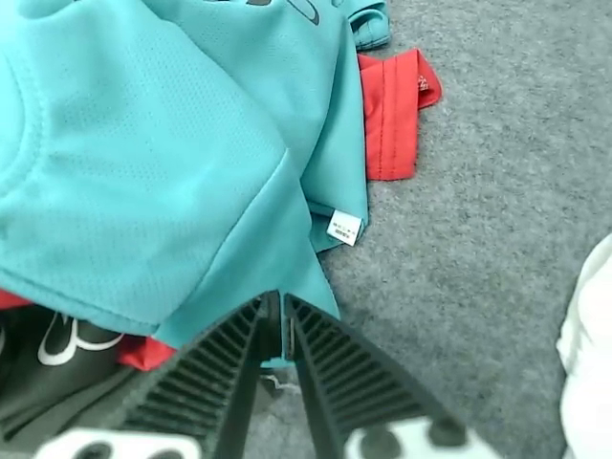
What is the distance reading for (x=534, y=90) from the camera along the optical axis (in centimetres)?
25.3

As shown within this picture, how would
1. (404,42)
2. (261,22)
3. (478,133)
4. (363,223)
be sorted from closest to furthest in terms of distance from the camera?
1. (261,22)
2. (363,223)
3. (478,133)
4. (404,42)

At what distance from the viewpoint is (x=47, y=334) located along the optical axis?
0.463 feet

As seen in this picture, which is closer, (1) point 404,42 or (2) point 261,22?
(2) point 261,22

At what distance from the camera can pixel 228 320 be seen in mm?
113

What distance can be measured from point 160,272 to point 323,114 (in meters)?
0.111

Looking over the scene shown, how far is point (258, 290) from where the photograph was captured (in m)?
0.145

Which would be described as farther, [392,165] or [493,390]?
[392,165]

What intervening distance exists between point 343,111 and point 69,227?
140 millimetres

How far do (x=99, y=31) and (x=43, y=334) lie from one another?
0.316 ft

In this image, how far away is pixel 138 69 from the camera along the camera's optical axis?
0.414ft

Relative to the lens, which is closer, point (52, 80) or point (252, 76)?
point (52, 80)

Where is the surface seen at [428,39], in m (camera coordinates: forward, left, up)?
(0.264, -0.075, 0.116)

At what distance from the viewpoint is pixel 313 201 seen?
19.9 cm

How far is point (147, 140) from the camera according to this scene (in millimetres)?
122

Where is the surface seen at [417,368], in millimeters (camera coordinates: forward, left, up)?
(184, -48, -59)

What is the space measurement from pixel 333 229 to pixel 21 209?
122 mm

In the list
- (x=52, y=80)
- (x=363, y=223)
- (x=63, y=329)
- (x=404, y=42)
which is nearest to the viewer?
(x=52, y=80)

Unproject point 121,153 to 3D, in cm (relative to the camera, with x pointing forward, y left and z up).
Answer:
(11.5, 4.9, 2.1)

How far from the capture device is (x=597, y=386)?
0.532 ft

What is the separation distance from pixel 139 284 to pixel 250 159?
0.050 meters

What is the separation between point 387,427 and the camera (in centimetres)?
7.6

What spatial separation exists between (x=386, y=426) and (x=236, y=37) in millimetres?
153
